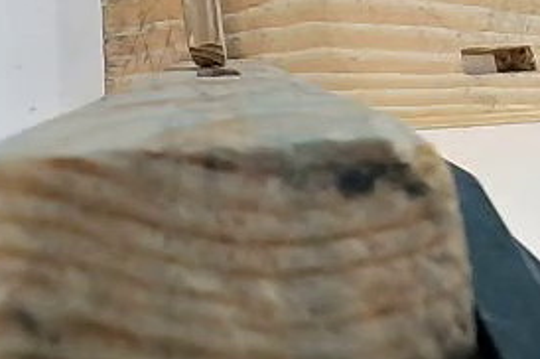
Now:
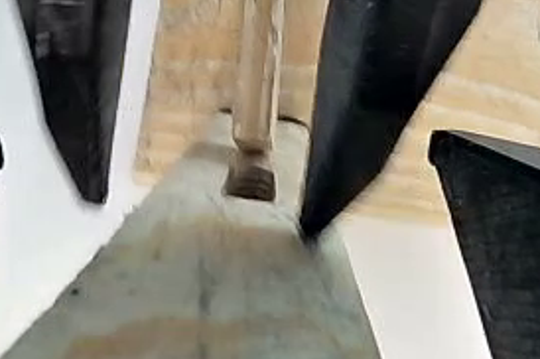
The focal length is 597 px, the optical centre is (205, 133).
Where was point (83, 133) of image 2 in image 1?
moved
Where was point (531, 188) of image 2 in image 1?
on the gripper
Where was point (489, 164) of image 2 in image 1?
on the gripper
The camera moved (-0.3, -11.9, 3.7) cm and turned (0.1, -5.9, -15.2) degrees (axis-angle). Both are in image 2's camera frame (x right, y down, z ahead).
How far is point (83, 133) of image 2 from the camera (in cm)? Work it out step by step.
Match in image 1: it moved, so can't triangulate
Depth: about 9.1 cm
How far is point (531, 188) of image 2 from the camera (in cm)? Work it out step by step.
Match in image 1: it moves with the camera, so can't triangulate
Depth: about 7.3 cm
